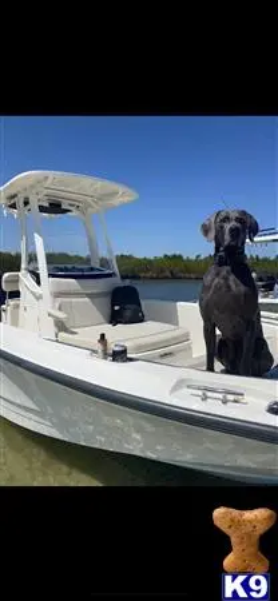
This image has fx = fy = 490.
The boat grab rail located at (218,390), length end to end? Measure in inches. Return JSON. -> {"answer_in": 11.7}
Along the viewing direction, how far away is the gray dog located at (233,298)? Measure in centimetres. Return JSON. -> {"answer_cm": 277.9}
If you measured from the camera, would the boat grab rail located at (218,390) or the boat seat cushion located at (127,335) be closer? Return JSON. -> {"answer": "boat grab rail"}
